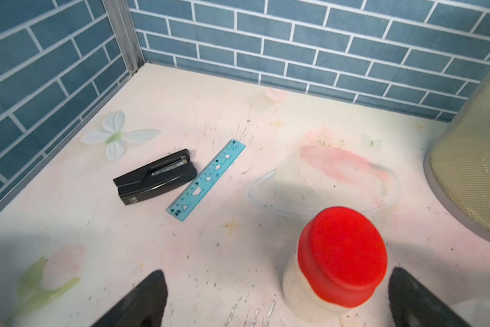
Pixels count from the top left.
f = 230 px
Prompt: How wide is the black stapler from the gripper's point of view (cm)? Round it. Just the number.
Response: 4

Prompt: camera to the blue ruler distance pls
[cm] Round it. Just the number.
Response: 35

Prompt: Of the two, the black stapler and the red cap, which one is farther back?
Response: black stapler

